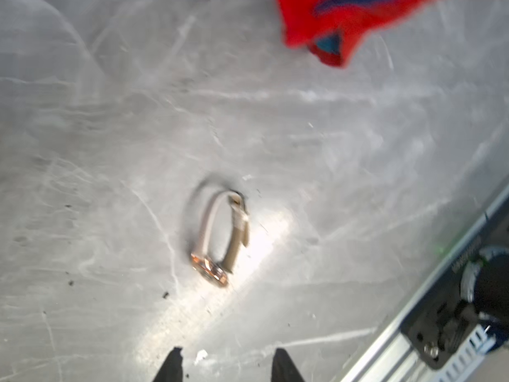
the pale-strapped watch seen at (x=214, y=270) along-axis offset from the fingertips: 11.0 centimeters
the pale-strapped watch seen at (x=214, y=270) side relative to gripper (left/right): left
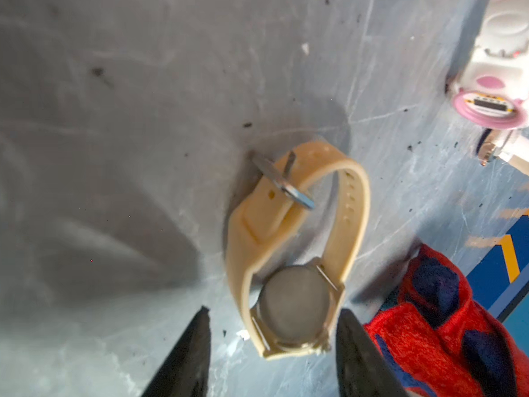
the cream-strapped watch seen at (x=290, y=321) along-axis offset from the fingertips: 1.1 centimeters
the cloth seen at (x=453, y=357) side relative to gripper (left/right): right
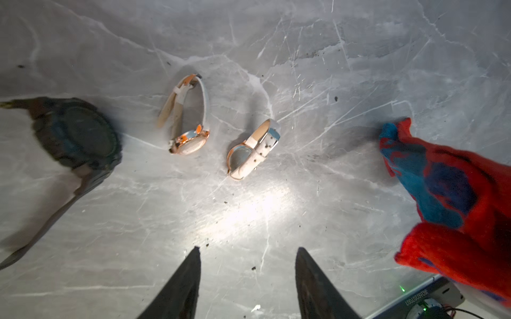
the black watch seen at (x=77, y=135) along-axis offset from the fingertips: 5.0 centimeters
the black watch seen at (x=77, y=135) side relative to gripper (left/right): left
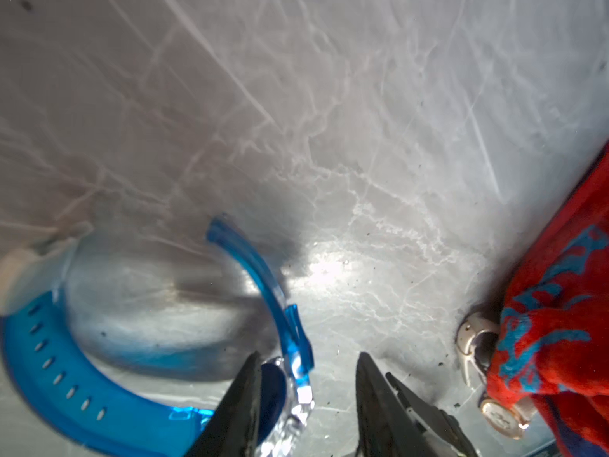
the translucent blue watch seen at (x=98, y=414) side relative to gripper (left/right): left
